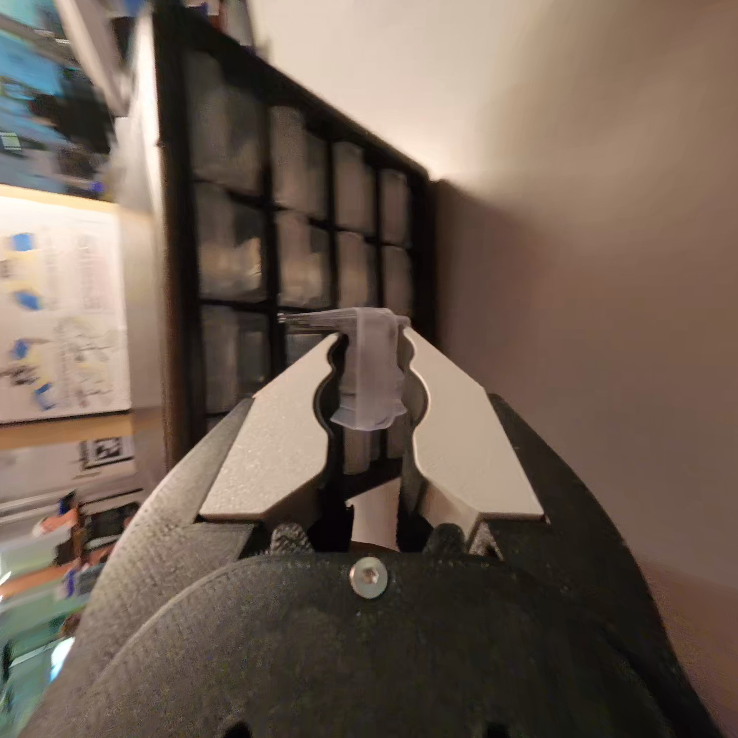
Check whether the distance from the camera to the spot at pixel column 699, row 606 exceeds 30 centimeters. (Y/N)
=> N
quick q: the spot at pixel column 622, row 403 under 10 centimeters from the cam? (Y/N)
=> N
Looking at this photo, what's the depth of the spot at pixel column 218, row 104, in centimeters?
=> roughly 15.9 centimeters
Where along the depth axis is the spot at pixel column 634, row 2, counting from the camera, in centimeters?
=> roughly 17.9 centimeters
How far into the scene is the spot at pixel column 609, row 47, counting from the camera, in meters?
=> roughly 0.189 meters
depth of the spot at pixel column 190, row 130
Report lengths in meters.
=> roughly 0.146 meters
